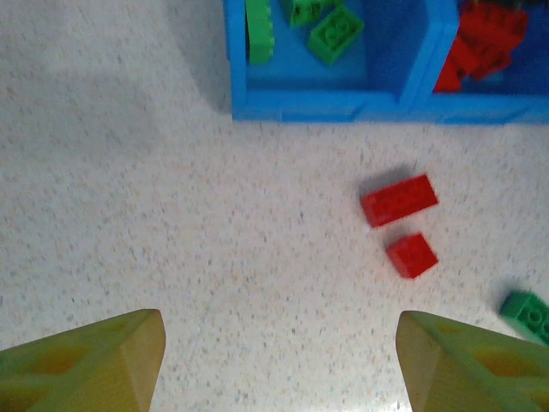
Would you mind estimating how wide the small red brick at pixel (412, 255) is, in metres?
0.037
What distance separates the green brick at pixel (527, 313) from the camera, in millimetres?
298
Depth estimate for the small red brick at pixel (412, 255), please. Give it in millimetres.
297
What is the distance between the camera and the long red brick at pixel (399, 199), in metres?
0.305
